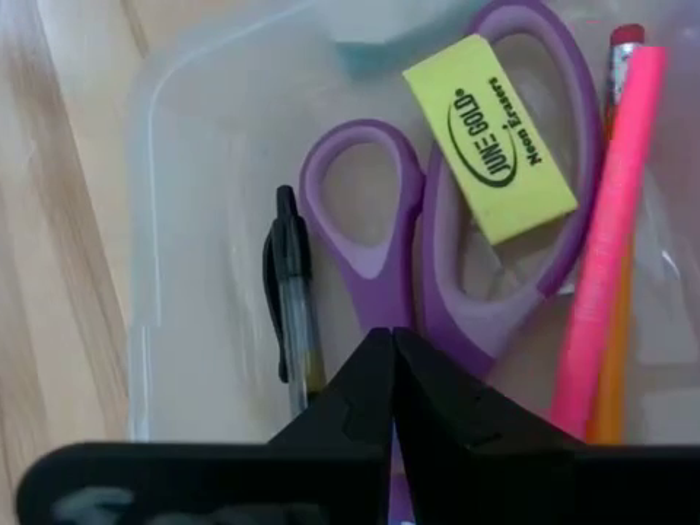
to reach the pink-red pencil @ 619,199 the gripper should move how much each direction in its frame
Give it in centimeters. right by 4.4, up by 3.5, back by 0.4
How far apart sideways are the gripper tips and the purple-handled scissors @ 473,325, and in what direction? Give it in centimeters. right by 1.8
